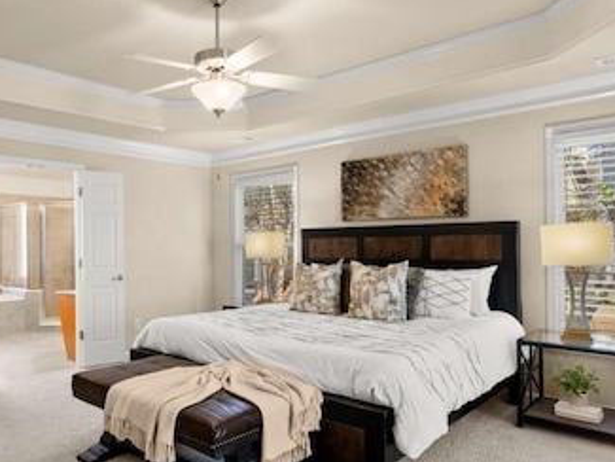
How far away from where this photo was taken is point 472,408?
3.39 metres

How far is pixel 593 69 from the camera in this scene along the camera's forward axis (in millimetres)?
3937

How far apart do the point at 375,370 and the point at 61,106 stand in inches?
137

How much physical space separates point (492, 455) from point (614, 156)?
2332mm

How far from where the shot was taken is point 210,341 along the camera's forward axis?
3.33 metres

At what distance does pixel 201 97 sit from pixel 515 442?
2975 millimetres

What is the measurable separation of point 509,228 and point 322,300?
1.59 meters

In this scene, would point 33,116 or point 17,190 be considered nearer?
point 33,116

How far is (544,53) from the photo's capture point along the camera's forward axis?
366 cm

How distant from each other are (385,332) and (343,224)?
204 cm

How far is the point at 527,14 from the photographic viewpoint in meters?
3.66

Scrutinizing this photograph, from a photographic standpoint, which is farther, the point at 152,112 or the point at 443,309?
the point at 152,112

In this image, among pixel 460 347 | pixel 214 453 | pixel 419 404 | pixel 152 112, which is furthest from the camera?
pixel 152 112

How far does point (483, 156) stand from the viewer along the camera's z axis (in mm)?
4602

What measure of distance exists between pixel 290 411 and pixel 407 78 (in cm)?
292

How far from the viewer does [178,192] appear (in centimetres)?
613

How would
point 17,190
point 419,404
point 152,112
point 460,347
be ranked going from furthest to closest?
point 17,190 > point 152,112 > point 460,347 > point 419,404

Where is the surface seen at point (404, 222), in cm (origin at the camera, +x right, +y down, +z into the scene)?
(85, -7, 498)

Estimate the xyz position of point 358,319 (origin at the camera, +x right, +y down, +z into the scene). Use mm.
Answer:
(360, 686, 4056)

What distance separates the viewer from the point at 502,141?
4.53 metres

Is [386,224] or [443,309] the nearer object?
[443,309]

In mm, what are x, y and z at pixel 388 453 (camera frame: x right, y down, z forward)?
(363, 1057, 2488)

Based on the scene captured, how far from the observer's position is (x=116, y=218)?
5.32 meters
